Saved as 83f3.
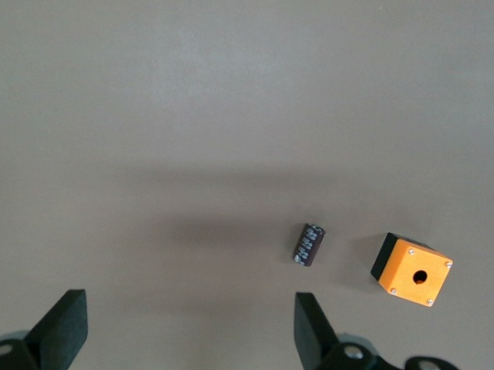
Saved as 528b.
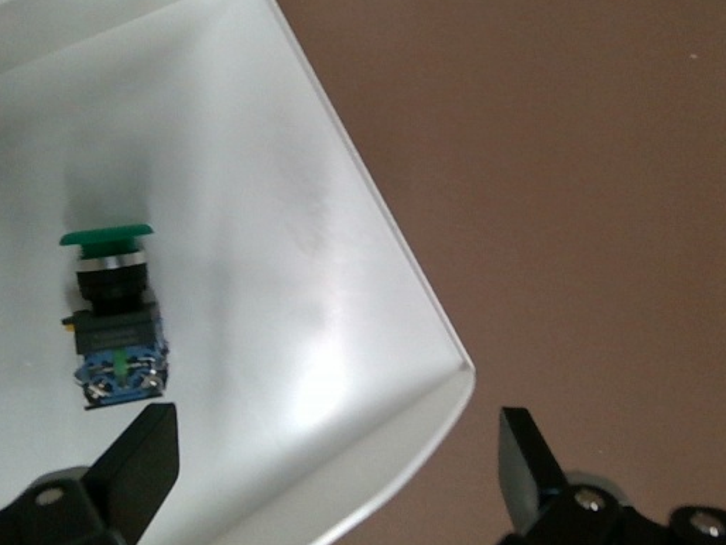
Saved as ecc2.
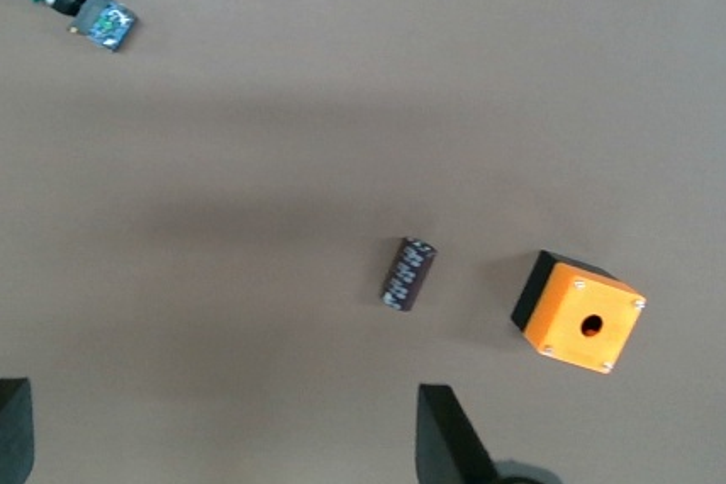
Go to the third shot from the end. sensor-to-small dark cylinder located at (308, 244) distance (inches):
21
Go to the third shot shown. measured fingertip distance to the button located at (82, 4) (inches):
17
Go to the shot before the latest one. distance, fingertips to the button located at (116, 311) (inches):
5
